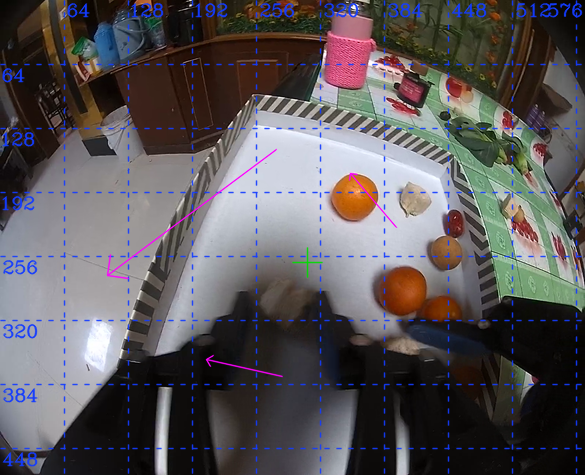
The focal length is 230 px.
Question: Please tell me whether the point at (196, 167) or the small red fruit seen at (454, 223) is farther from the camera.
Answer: point at (196, 167)

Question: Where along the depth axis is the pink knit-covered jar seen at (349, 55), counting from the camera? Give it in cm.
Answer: 26.1

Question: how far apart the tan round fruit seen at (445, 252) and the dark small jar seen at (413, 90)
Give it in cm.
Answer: 33.9

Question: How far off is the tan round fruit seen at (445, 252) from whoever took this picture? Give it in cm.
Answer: 13.5

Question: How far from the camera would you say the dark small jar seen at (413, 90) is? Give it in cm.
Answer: 28.7

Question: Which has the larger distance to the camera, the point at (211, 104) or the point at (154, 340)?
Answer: point at (211, 104)

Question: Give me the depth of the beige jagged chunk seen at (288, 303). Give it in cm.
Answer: 10.6

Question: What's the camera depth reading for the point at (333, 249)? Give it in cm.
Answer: 15.0

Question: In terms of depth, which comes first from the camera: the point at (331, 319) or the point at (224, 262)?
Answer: point at (331, 319)

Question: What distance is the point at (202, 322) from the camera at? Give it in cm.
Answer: 11.8

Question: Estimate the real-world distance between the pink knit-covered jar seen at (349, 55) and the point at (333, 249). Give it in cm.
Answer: 33.3

